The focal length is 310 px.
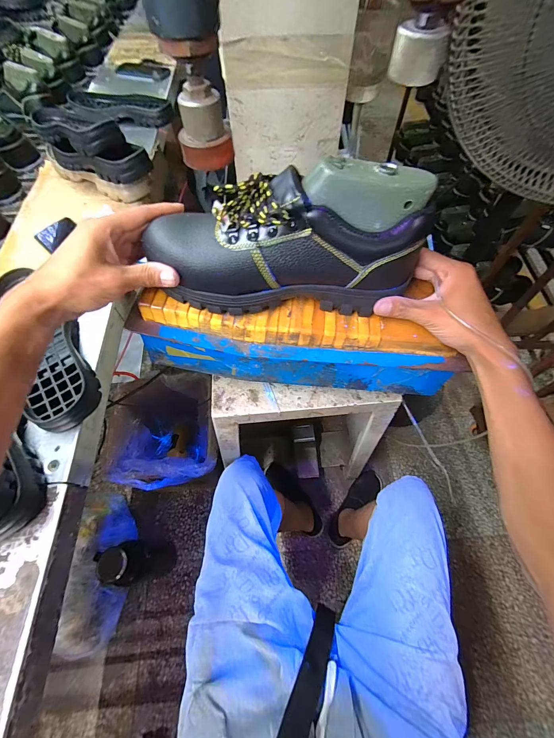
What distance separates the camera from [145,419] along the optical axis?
3.291ft

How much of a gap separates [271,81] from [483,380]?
455 mm

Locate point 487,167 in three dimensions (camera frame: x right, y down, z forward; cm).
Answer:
(31.5, -30.1, 46.1)

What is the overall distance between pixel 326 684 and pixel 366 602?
13.3cm

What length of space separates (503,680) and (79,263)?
1258 millimetres

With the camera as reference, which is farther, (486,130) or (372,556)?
(372,556)

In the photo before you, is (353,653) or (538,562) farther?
(353,653)

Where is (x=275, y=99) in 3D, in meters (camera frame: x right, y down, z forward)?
(-0.002, -0.366, 0.419)

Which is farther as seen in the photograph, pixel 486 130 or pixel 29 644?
pixel 486 130

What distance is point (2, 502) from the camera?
32.4 cm

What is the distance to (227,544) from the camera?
520 mm

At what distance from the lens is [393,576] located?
1.593 ft

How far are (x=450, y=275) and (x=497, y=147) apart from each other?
0.260 meters

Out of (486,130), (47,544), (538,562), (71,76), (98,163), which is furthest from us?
(71,76)

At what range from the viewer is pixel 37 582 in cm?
32.9

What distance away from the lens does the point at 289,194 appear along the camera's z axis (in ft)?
0.860

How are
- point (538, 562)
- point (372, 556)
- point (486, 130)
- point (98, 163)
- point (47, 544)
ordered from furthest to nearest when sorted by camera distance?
point (98, 163) → point (372, 556) → point (486, 130) → point (47, 544) → point (538, 562)

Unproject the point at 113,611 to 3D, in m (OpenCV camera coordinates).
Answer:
(-0.429, 0.634, 0.809)

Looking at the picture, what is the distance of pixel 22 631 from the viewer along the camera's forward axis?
0.309 metres

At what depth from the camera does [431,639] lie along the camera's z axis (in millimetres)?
423

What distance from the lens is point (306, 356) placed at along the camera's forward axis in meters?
0.368

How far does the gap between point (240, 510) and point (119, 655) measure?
0.690m

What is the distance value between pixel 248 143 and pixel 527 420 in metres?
0.506
